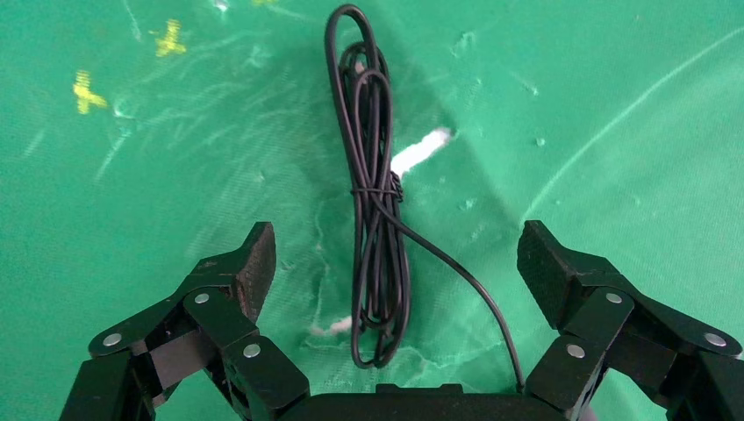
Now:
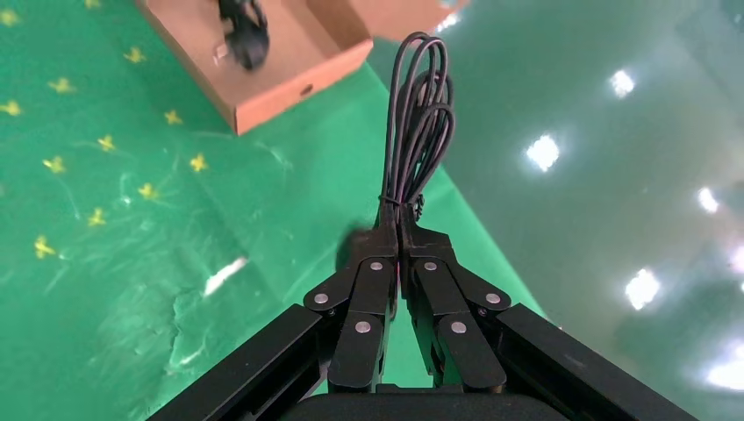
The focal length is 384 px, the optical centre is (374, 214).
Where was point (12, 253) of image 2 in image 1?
[39, 101]
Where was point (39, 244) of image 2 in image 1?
[79, 87]
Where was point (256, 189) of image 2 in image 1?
out of view
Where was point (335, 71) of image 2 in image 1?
out of view
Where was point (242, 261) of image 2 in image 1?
[442, 137]
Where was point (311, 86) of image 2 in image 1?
out of view
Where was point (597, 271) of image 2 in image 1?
out of view
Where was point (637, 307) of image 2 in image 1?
out of view
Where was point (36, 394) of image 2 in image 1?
hidden
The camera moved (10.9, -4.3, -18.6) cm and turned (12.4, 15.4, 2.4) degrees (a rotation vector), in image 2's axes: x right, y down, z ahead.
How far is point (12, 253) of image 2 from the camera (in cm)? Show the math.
Same point in image 1: (39, 101)
Lens distortion: small
With the camera's turn undone = (39, 101) rotated by (-12.4, -15.4, -2.4) degrees = (-186, 185)
Parallax in x = -186 - 12 = -198 px
Pixels from centre = -186 - 374 = -560 px
Depth = (focal length * move right - pixels from centre * move ahead) / parallax = (384 * 10.9 - (-560) * (-18.6)) / (-198) = (4185.6 - 10416) / (-198) = -6230.4 / (-198) = 31.5 cm
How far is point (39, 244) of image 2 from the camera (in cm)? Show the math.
Same point in image 1: (79, 87)
Lens distortion: small
With the camera's turn undone = (79, 87) rotated by (-12.4, -15.4, -2.4) degrees = (-114, 168)
Parallax in x = -114 - 39 = -153 px
Pixels from centre = -114 - 374 = -488 px
Depth = (focal length * move right - pixels from centre * move ahead) / parallax = (384 * 10.9 - (-488) * (-18.6)) / (-153) = (4185.6 - 9076.8) / (-153) = -4891.2 / (-153) = 32.0 cm
